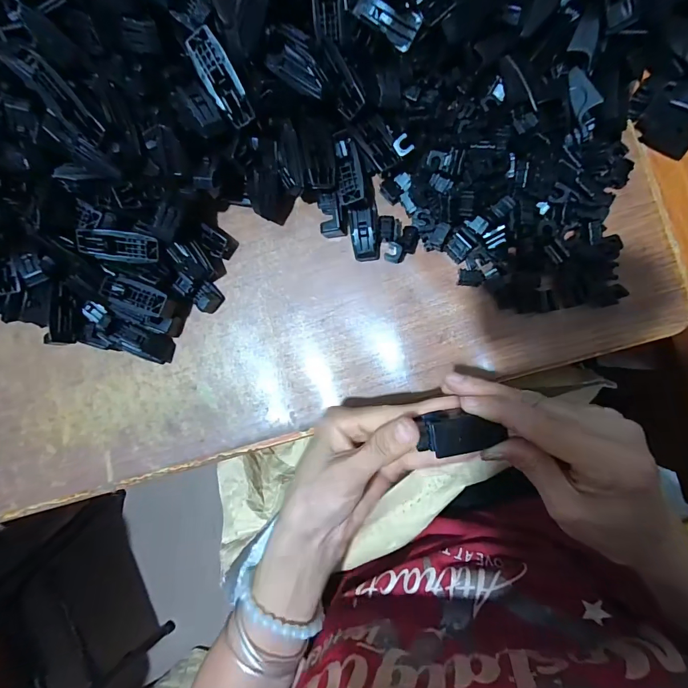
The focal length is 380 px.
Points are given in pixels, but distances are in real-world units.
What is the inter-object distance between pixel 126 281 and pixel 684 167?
1.335ft

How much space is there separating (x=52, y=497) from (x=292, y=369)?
233 millimetres

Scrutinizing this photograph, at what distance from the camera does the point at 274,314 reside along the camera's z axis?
11.69 inches

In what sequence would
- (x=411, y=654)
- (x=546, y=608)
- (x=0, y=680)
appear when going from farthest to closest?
(x=0, y=680), (x=546, y=608), (x=411, y=654)

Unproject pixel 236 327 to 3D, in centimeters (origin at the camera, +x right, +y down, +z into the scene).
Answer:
(-8.6, -1.4, 30.2)

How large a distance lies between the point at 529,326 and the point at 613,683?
205mm

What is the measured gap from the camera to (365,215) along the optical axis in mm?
274

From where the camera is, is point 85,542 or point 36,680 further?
point 85,542

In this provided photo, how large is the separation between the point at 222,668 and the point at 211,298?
26.2 cm

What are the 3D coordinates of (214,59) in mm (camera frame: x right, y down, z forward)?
(-78, -172, 227)

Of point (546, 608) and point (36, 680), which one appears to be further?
point (36, 680)

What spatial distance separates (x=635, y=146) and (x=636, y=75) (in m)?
0.04

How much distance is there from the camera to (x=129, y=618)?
0.84 meters

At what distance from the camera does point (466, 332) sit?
0.921 ft

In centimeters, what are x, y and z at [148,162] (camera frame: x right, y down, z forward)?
(-13.6, -12.6, 26.2)

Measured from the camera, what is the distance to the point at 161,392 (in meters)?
0.31

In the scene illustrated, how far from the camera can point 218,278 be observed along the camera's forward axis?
301 mm

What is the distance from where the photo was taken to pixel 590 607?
27.3 centimetres

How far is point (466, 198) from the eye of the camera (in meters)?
0.24

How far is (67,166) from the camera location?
0.26 meters

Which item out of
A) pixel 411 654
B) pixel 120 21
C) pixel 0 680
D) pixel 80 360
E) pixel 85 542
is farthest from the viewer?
pixel 85 542

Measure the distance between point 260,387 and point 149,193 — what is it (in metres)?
0.16
